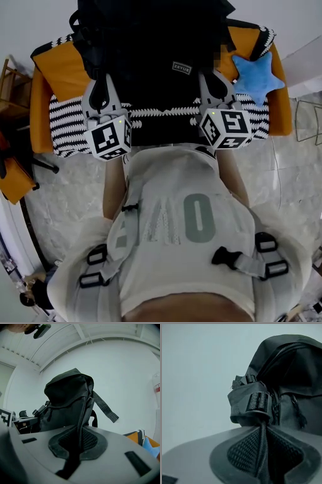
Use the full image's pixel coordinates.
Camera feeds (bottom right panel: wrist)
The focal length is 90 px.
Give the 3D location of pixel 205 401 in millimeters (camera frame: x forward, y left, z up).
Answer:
(650, 262, 13)

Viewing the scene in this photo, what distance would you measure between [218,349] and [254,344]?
1.081ft

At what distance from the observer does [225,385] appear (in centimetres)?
65.5

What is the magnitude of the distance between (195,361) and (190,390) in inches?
9.91

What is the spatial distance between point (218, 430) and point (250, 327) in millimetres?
996

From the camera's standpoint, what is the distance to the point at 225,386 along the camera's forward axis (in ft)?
2.147

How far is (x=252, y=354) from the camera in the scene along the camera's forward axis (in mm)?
671

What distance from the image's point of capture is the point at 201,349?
696 mm

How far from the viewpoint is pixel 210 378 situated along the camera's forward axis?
26.15 inches

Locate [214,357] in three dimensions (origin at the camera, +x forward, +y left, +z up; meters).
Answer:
(0.683, 0.250, 0.374)

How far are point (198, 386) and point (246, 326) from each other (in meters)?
0.766

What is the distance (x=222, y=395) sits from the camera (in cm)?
64.9

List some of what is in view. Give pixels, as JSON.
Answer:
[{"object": "black strap", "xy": [261, 408]}]

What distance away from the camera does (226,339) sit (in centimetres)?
69.8

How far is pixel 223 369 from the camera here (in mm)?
668
